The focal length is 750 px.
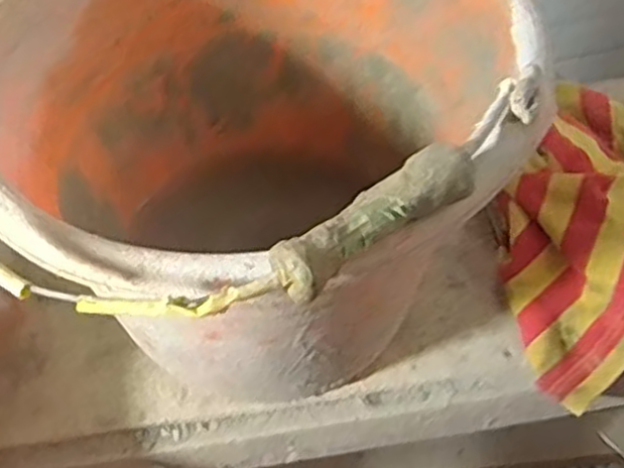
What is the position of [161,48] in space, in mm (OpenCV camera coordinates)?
(-94, -116, 475)

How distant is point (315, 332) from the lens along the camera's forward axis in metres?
0.352

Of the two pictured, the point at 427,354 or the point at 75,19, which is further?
the point at 427,354

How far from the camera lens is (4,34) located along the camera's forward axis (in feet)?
1.187

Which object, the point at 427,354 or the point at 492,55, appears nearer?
the point at 492,55

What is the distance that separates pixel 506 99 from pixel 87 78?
0.249m

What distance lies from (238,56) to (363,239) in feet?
0.926

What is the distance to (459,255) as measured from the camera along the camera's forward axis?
20.58 inches

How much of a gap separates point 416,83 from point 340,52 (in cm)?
6.1

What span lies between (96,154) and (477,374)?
268mm

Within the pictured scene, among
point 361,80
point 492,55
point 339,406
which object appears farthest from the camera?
point 361,80

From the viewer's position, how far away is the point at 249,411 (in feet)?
1.462

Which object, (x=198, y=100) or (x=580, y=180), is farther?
(x=198, y=100)

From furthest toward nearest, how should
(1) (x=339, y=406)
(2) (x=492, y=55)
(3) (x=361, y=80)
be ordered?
1. (3) (x=361, y=80)
2. (1) (x=339, y=406)
3. (2) (x=492, y=55)

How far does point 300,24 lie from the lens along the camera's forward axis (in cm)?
48.7

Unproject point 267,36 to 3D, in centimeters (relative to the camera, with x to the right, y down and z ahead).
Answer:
(-2.9, -12.8, 49.3)

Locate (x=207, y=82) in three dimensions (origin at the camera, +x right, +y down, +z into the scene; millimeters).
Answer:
(-70, -101, 505)

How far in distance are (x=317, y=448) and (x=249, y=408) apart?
0.178 ft

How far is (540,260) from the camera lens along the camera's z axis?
46.6 cm

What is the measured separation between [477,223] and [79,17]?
0.972 ft

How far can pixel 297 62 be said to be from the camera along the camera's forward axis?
1.646 feet

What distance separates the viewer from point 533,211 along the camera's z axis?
47.1cm

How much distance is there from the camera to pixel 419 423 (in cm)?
46.1
